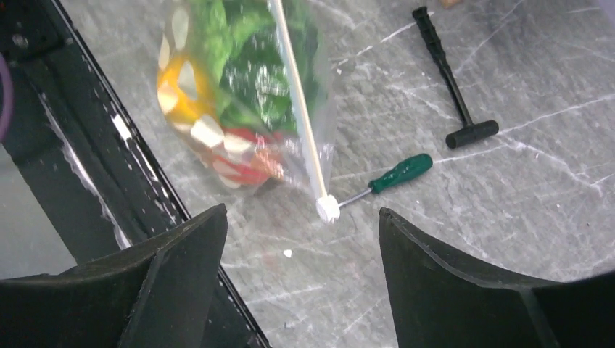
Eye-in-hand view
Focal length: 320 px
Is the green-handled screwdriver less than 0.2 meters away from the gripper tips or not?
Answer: No
